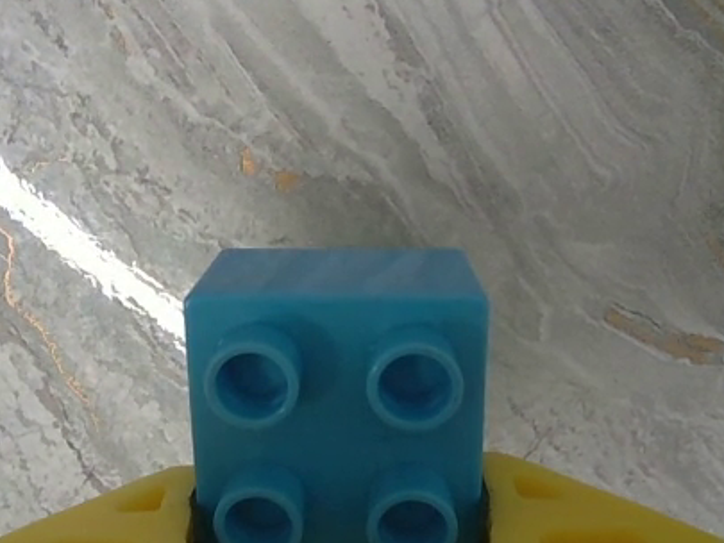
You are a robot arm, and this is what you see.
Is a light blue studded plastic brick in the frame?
yes

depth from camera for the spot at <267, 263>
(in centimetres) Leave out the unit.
8.4

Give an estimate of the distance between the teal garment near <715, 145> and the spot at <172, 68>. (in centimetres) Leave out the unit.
teal garment not found

